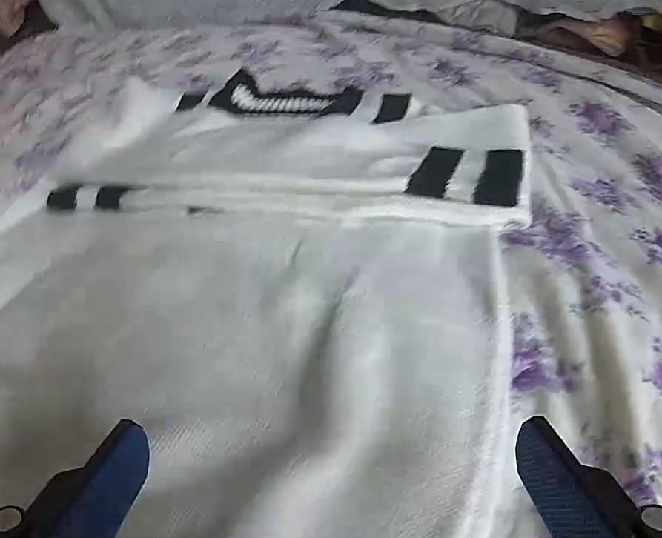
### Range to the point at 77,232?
10.1 inches.

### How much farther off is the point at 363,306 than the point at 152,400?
The point at 363,306 sits 1.2 inches further back.

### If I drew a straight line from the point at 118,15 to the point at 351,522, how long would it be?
~41.8 inches

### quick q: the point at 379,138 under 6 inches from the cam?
No.

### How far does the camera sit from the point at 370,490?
It's about 5.0 inches away.

